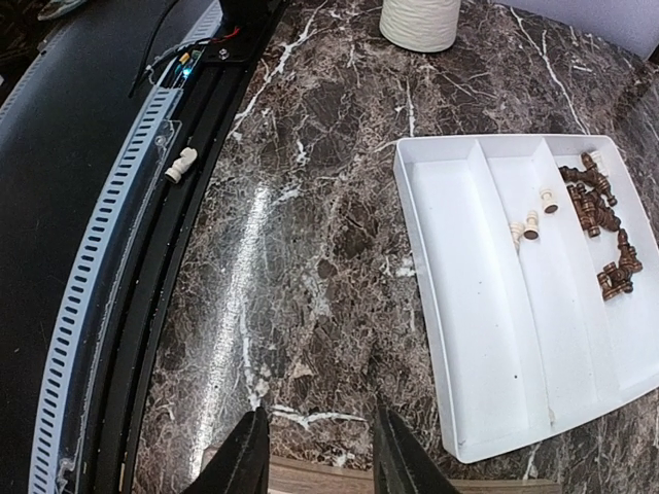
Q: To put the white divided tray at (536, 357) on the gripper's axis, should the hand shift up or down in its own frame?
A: Down.
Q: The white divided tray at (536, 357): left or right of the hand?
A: Right.
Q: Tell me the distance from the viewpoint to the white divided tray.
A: About 0.232 m.
